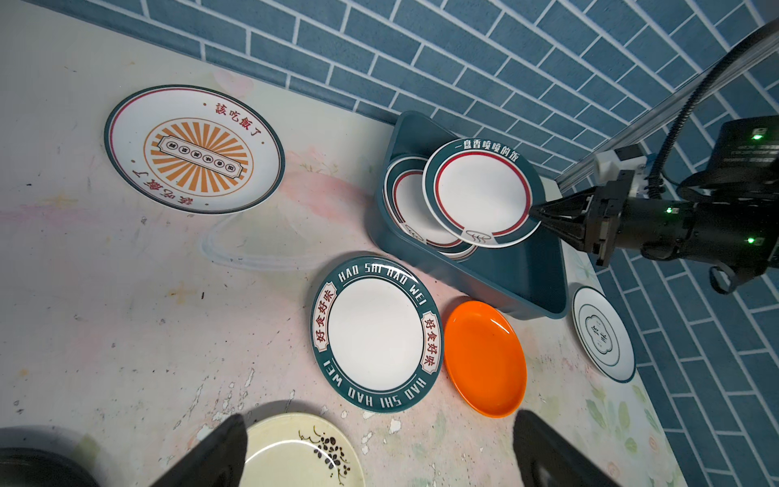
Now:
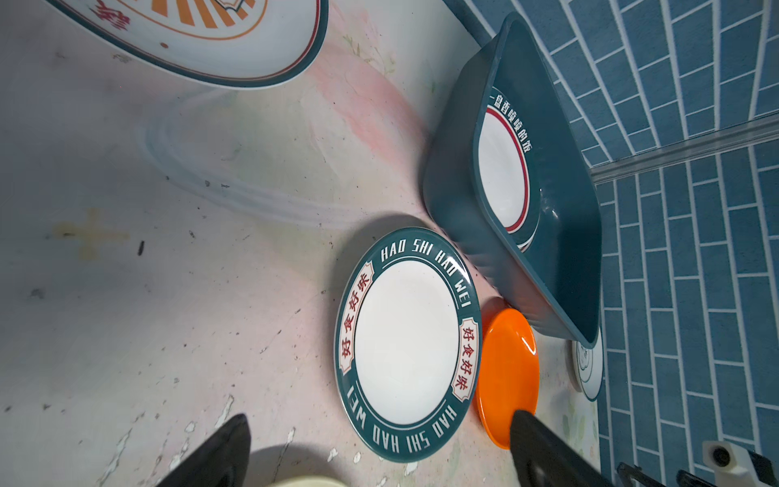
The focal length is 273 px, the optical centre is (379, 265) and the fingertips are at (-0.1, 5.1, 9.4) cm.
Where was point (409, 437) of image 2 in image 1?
[382, 398]
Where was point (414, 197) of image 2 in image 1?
[365, 239]
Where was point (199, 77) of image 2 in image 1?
[223, 212]
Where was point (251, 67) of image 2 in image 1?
[247, 199]
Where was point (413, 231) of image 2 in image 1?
[361, 259]
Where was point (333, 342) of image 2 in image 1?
[310, 333]
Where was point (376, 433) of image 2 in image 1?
[352, 392]
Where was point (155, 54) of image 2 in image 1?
[203, 209]
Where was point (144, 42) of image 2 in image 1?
[198, 206]
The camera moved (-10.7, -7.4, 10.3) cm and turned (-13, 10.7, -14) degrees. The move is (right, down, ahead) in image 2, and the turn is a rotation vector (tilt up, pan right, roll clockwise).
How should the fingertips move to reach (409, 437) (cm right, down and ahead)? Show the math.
Match in image 1: (382, 398)
Lens distortion: small
Corrected for the turn = (382, 398) rotated by (13, -10.7, 14) degrees = (309, 322)
Disparity in y = 322 − 437 = -115 px
Pixels from centre = 322 − 265 = 57 px
Depth = (focal length × move down − pixels from centre × move ahead) / disparity = (273 × (-7.4) − 57 × 10.3) / (-115) = (-2020.2 − 587.1) / (-115) = -2607.3 / (-115) = 22.7 cm
Right of the camera ≈ 2.5 cm
Down from the camera ≈ 13.2 cm
From the fingertips = (right, down, depth) − fingertips = (2.5, 13.2, 22.7) − (-0.1, 5.1, 9.4) = (2.6, 8.1, 13.3) cm
Would closing now pinch that exact spot? no
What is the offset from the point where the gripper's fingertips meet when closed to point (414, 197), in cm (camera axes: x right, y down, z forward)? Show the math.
Match in image 1: (365, 239)
Lens distortion: small
Corrected for the turn = (365, 239) rotated by (13, -10.7, 14) degrees = (326, 163)
Disparity in x = 326 − 414 = -88 px
Pixels from centre = 326 − 379 = -53 px
Depth = (focal length × move right − pixels from centre × move ahead) / disparity = (273 × (-10.7) − (-53) × 10.3) / (-88) = (-2921.1 − (-545.9)) / (-88) = -2375.2 / (-88) = 27.0 cm
Right of the camera ≈ 3.4 cm
Down from the camera ≈ -6.3 cm
From the fingertips = (right, down, depth) − fingertips = (3.4, -6.3, 27.0) − (-0.1, 5.1, 9.4) = (3.5, -11.4, 17.6) cm
Would closing now pinch that exact spot? no
